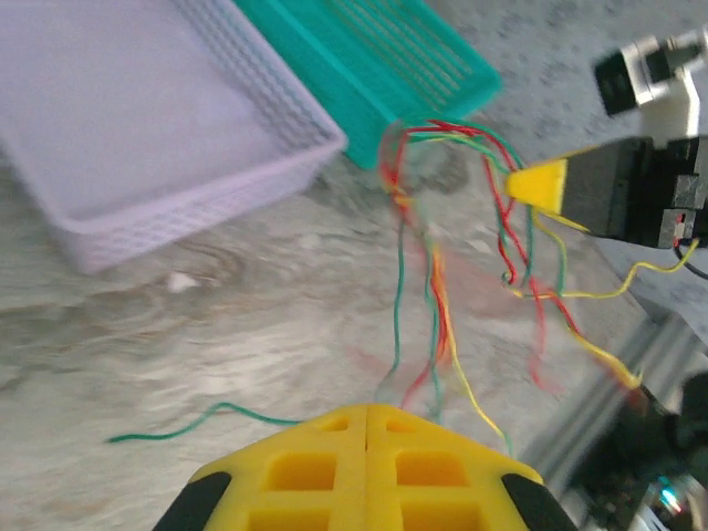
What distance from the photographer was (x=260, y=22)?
1.544 feet

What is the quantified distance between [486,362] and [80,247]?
0.384 metres

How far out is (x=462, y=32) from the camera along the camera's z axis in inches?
31.48

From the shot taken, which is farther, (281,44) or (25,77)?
(281,44)

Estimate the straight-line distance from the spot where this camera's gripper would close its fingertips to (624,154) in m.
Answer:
0.262

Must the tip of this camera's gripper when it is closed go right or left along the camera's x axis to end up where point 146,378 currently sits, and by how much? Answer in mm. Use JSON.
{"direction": "left", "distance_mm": 157}

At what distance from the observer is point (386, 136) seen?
1.485ft

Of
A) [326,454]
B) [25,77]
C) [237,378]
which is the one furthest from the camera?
[25,77]

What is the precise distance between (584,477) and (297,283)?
1.167 ft

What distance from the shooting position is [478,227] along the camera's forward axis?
574 mm

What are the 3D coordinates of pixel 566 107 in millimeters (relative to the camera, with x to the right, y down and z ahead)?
(343, -262, 712)

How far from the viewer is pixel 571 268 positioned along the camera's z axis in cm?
62.1

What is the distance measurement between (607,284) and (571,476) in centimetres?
31.4

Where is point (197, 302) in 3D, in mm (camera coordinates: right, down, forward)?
(-134, 30, 360)

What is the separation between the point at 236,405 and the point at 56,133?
0.935 ft

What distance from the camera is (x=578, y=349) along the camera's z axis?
1.764 ft

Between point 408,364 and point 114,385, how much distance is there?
0.817ft

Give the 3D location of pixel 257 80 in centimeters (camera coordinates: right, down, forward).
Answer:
(-11.0, -20.0, 46.5)

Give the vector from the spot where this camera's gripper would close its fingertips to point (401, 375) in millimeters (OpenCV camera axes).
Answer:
(38, 68, 316)

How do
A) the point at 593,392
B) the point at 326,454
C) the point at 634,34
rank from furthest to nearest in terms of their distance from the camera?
the point at 634,34
the point at 593,392
the point at 326,454

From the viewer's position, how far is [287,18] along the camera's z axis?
0.439 meters

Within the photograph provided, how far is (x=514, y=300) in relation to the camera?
53.3 centimetres

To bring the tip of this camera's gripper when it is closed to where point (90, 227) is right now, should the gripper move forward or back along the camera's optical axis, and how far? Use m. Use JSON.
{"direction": "forward", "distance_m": 0.176}

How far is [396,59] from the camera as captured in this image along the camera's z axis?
64.4cm

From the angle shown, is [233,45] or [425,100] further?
[425,100]

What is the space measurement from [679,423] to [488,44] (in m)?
0.661

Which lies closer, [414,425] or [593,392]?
[414,425]
